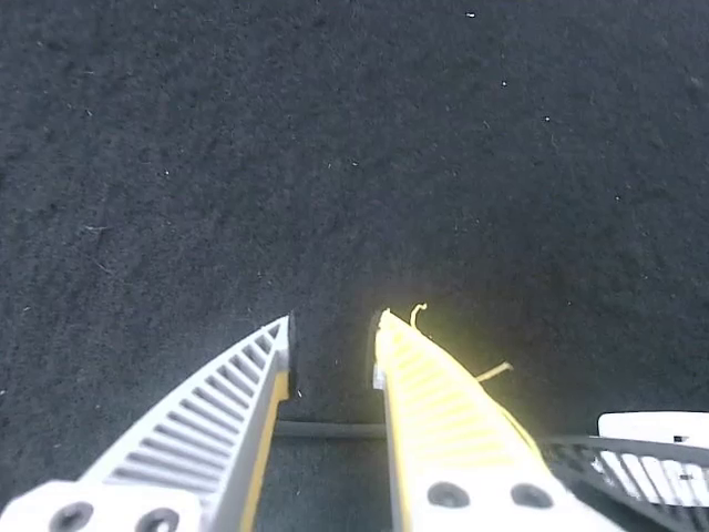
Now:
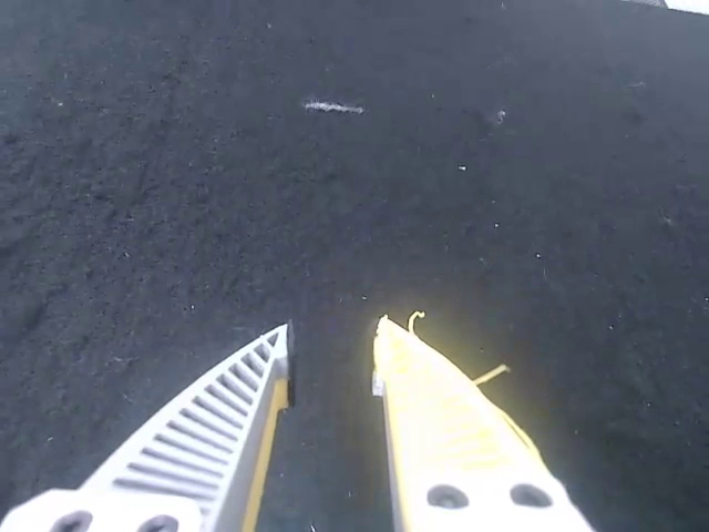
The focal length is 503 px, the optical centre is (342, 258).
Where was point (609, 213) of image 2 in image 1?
[632, 64]
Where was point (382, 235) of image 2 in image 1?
[378, 90]
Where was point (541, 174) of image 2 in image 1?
[559, 19]
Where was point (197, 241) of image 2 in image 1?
[168, 97]
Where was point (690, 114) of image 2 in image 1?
out of view
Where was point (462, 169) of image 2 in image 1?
[470, 12]
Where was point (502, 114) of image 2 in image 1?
out of view
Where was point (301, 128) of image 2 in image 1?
out of view
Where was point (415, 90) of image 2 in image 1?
out of view
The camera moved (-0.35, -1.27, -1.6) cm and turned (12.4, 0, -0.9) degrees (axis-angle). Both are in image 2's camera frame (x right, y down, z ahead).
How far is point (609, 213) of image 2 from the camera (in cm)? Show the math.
In image 1: (632, 64)
Lens distortion: small
Without the rotation = (632, 64) rotated by (-12.4, 0, 0.9) degrees = (618, 185)
Parallax in y = 185 − 213 = -28 px
Pixels from centre = 185 − 258 = -73 px
Depth = (focal length × move down − pixels from centre × move ahead) / parallax = (503 × (-1.27) − (-73) × (-1.6)) / (-28) = (-638.81 − 116.8) / (-28) = -755.61 / (-28) = 27.0 cm
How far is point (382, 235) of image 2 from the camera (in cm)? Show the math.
In image 1: (378, 90)
Lens distortion: small
Without the rotation = (378, 90) rotated by (-12.4, 0, 0.9) degrees = (378, 205)
Parallax in y = 205 − 235 = -30 px
Pixels from centre = 205 − 258 = -53 px
Depth = (focal length × move down − pixels from centre × move ahead) / parallax = (503 × (-1.27) − (-53) × (-1.6)) / (-30) = (-638.81 − 84.8) / (-30) = -723.61 / (-30) = 24.1 cm
